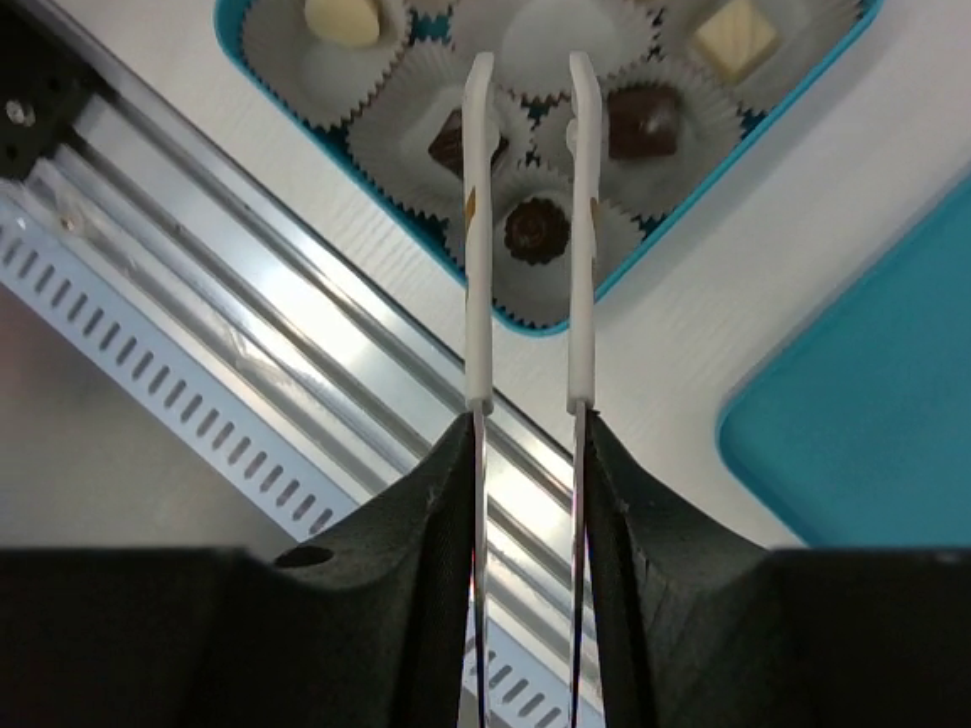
<question>What's the left-right separation from the fingertips to the white pleated paper cup at (324, 80)? Answer in mm. Use a full sentence.</question>
<answer>To be in line with the white pleated paper cup at (324, 80), the fingertips should slide 90 millimeters to the left.</answer>
<question>Looking at the gripper, is the teal rectangular lid off to its left or its right? Use a full sentence.</question>
<answer>For alignment with the teal rectangular lid, the direction of travel is right.</answer>
<question>Is the white pleated paper cup at (324, 80) beyond where the jaws end up after a 94 millimeters advance along their pointing direction? Yes or no?</question>
<answer>yes</answer>
<question>Tell me the along-axis distance from the gripper's tips to the teal rectangular lid. Answer in mm. Use a full sentence.</question>
<answer>The along-axis distance from the fingertips to the teal rectangular lid works out to 78 millimeters.</answer>
